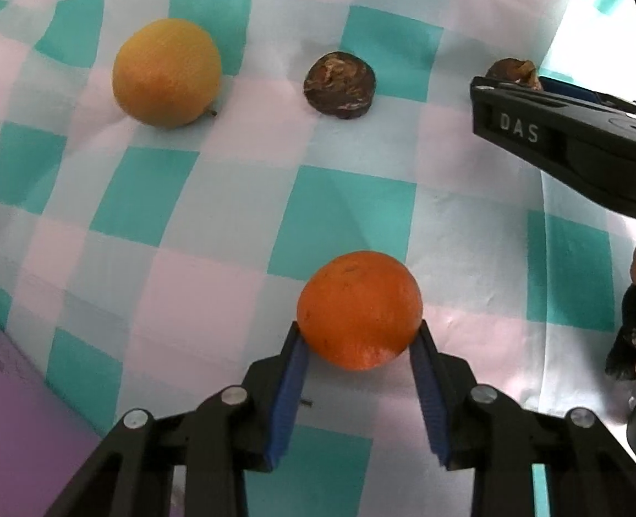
**What distance is the point at x=272, y=264 from the camera at?**
16.8cm

**Which one is less deep in the scene, the point at x=454, y=339 or the point at x=343, y=195?**
The point at x=454, y=339

**The point at x=291, y=265 — depth?**
16.6cm

**Please report the distance between the lens and the point at x=359, y=242.**
16.8cm

